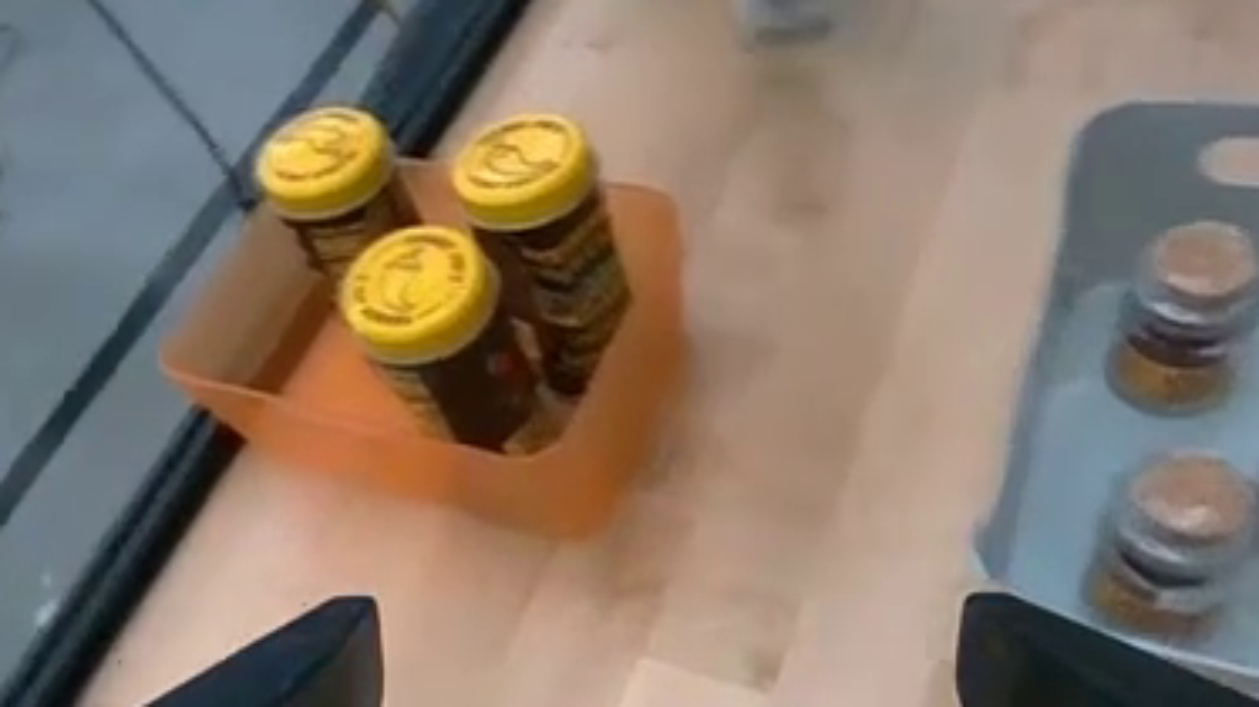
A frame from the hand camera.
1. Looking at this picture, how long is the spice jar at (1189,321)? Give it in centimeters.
6.4 cm.
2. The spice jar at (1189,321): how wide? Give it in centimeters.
3.6 cm.
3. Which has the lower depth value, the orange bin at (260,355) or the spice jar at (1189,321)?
The spice jar.
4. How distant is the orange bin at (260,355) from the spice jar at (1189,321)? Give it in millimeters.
355 mm.
